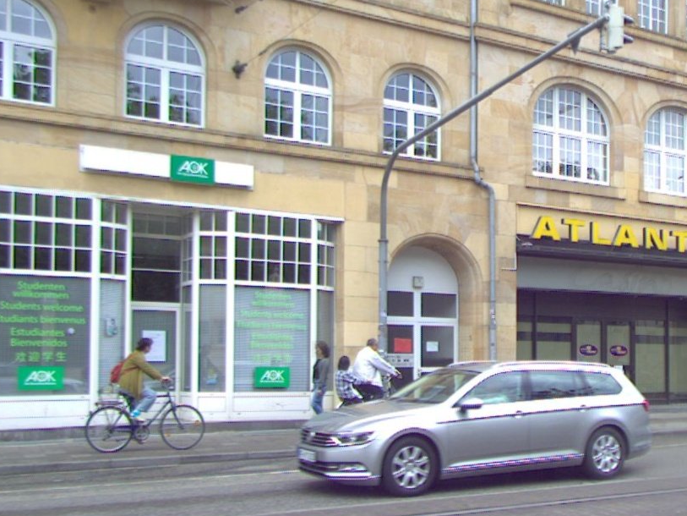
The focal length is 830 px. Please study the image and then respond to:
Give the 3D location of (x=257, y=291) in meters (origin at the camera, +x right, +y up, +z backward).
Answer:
(-1.62, -0.64, -16.48)

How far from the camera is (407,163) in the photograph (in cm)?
1802

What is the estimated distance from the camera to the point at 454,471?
30.5 ft

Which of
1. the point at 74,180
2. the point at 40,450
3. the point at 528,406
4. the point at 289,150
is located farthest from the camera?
the point at 289,150

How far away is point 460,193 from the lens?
729 inches

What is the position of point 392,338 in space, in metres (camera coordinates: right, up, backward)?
(1.11, -1.73, -18.46)

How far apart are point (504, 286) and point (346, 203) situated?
4170 mm

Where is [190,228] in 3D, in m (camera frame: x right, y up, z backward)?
(-2.83, 0.50, -16.36)

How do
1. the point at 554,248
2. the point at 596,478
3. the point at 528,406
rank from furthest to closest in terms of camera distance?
the point at 554,248, the point at 528,406, the point at 596,478

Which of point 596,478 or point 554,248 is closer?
point 596,478

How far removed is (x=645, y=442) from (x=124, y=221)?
33.0 ft

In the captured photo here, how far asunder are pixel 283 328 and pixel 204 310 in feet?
5.00

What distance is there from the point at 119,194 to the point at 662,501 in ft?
37.1

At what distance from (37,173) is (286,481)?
802 centimetres

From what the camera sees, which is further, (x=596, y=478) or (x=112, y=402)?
(x=112, y=402)

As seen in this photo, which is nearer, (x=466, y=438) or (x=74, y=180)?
(x=466, y=438)

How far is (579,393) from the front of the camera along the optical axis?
32.9 feet

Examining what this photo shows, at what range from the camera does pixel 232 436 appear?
1448 centimetres

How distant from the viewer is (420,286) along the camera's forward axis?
18.8m

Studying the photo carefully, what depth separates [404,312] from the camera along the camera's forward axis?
18599 millimetres

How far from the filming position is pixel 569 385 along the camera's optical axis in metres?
10.4

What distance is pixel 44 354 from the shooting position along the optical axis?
592 inches

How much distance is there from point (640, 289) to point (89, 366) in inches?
526
